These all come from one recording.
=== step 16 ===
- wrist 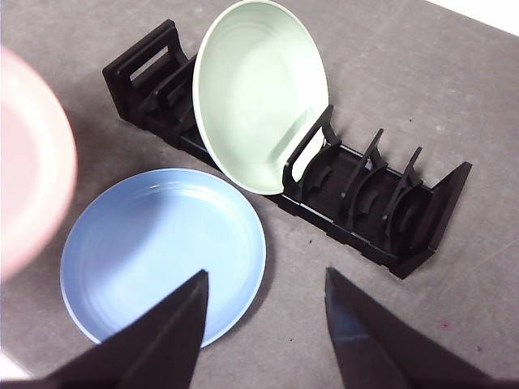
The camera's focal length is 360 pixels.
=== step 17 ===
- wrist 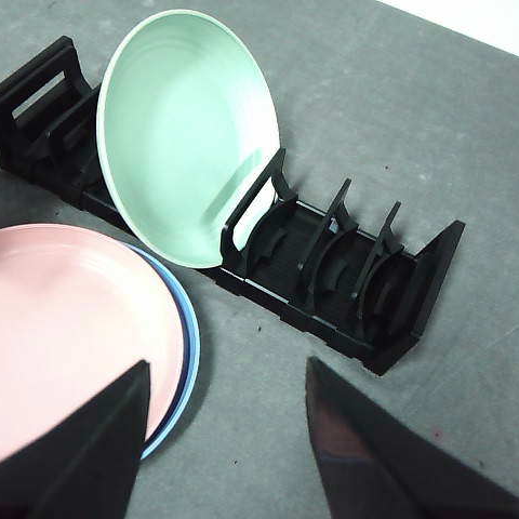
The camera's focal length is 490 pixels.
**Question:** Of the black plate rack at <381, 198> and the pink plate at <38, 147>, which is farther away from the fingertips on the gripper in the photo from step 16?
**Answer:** The black plate rack.

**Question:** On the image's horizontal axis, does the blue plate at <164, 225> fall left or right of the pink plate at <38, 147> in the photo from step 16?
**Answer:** Right.

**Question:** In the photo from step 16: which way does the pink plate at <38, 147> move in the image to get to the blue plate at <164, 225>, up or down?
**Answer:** Down.

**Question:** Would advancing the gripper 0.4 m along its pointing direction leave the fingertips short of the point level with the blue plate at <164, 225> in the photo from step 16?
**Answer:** No.

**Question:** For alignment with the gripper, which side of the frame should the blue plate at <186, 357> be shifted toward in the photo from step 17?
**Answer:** Right.

